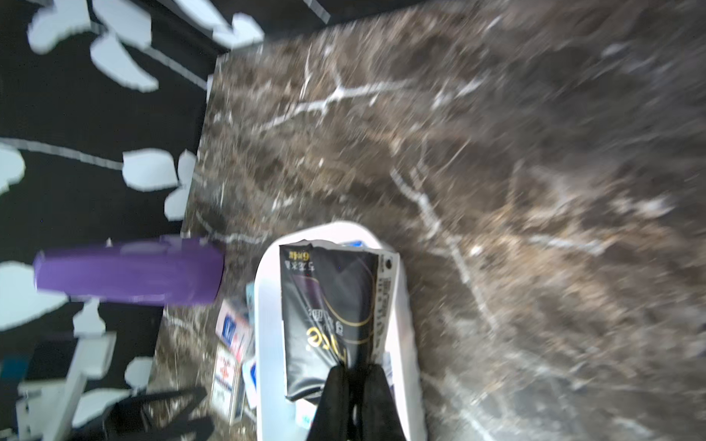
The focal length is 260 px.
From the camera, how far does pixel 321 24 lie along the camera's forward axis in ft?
1.239

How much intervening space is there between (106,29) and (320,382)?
2.050 ft

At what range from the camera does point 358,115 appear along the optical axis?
312mm

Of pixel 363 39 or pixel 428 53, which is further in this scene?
pixel 363 39

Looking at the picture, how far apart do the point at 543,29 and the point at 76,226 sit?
2.285ft

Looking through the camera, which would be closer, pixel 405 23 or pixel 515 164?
pixel 515 164

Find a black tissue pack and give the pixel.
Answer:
(327,303)

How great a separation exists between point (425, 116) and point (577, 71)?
0.117m

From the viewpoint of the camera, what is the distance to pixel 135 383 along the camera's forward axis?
55.4 centimetres

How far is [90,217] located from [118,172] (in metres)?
0.088

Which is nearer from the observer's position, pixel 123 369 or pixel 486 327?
pixel 486 327

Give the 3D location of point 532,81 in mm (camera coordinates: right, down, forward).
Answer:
(149, -107, 215)

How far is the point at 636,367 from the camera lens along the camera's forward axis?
0.161 metres

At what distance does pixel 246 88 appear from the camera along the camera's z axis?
46.0cm

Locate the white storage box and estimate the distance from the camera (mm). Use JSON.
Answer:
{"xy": [266, 350], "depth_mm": 268}

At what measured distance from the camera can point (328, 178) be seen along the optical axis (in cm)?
32.7

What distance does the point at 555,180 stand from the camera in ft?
0.649

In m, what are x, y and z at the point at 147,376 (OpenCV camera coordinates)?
(-0.469, 0.334, 0.571)

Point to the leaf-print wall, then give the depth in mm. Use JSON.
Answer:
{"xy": [70, 113], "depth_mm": 417}

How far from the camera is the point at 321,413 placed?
6.6 cm
